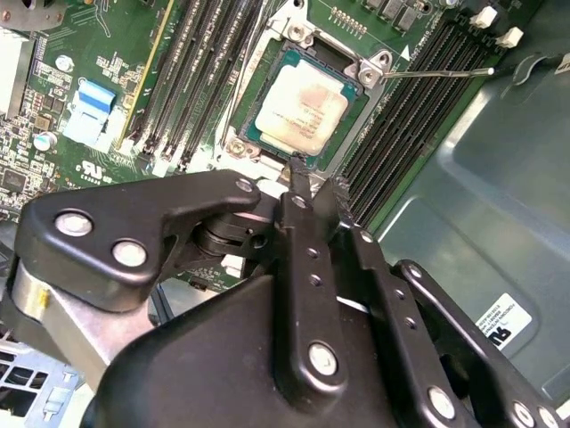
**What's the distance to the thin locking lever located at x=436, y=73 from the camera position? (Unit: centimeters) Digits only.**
20.1

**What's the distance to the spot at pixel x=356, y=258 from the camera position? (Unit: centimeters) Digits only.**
11.2

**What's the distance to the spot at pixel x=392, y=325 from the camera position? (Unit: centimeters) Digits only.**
8.1

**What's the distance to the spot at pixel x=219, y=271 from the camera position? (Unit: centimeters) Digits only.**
25.3

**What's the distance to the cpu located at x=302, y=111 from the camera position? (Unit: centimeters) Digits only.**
19.7

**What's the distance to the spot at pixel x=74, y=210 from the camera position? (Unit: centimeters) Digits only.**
6.9

